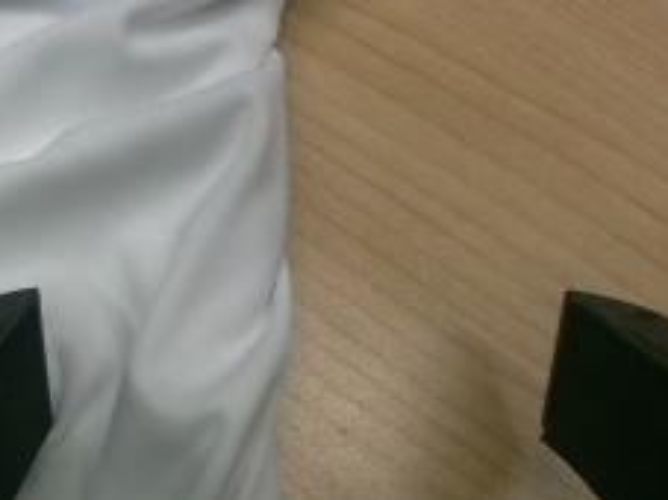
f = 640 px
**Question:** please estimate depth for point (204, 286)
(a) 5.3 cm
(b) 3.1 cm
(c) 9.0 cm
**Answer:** c

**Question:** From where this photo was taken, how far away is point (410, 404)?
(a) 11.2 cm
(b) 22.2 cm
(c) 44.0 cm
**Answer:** a

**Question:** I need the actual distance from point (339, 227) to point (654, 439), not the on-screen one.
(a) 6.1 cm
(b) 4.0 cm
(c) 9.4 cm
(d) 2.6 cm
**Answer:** a

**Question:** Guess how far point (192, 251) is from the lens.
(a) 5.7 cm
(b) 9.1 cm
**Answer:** b

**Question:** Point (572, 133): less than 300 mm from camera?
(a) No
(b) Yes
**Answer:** b

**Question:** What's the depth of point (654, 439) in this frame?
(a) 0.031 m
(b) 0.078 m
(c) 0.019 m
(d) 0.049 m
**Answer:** b

